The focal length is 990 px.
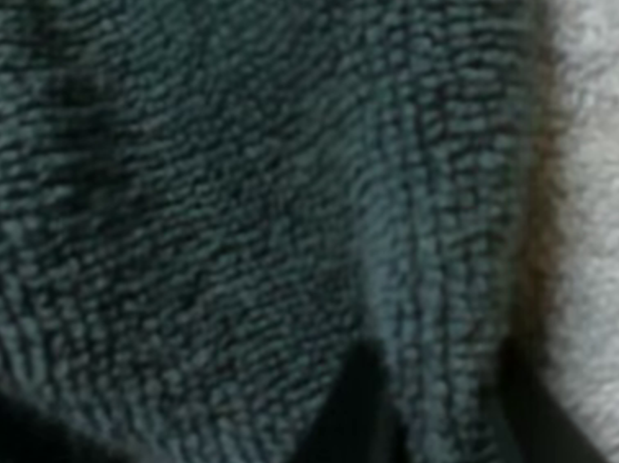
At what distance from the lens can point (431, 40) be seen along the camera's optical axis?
10.1 centimetres

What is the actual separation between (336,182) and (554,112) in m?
0.025

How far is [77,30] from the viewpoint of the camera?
0.114 meters

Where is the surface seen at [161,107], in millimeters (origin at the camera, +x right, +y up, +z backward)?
(-17, 14, -115)

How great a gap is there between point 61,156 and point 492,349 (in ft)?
0.169

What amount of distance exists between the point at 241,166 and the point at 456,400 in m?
0.036

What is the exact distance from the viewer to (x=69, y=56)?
0.373 feet

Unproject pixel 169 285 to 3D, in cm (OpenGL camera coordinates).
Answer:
(-1.6, -0.6, -11.7)

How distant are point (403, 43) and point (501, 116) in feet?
0.042

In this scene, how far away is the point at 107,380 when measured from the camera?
0.116m

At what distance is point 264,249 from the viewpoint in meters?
0.115

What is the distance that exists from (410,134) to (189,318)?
35 millimetres

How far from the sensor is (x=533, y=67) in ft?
0.335

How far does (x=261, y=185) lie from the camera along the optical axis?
4.48 inches

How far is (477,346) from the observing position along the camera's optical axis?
0.335 ft

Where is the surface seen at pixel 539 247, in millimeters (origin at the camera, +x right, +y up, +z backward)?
(25, -2, -107)

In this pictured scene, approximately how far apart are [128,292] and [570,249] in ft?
0.164

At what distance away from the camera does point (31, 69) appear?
0.112 meters
